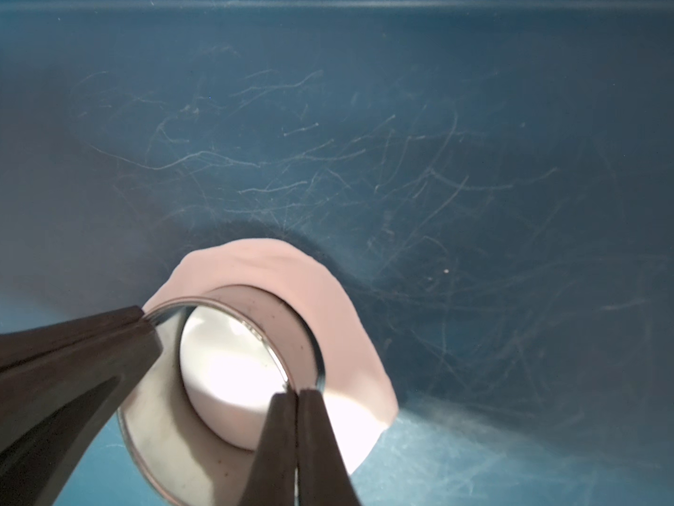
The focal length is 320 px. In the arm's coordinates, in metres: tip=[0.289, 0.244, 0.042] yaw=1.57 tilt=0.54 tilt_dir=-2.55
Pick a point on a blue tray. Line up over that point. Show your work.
Blue tray: at (523, 105)
Where the gripper would land: (309, 391)
Error right in the image ≈ 0.065 m
Error up in the image ≈ 0.089 m
Image right, in the arm's axes = (cos(yaw), sin(yaw)) = (cos(1.57), sin(1.57)) = (0.001, 1.000)
Image up, in the arm's axes = (-sin(yaw), cos(yaw)) = (-1.000, 0.001)
Move = error right × image right + error up × image up = 0.065 × (0.001, 1.000) + 0.089 × (-1.000, 0.001) = (-0.089, 0.065) m
Target = tip + move = (0.289, 0.244) + (-0.089, 0.065) = (0.200, 0.309) m
Length of the move = √((-0.089)² + 0.065²) = 0.110 m
Lined up before the move (within 0.02 m)? 0.110 ≥ 0.02, so no
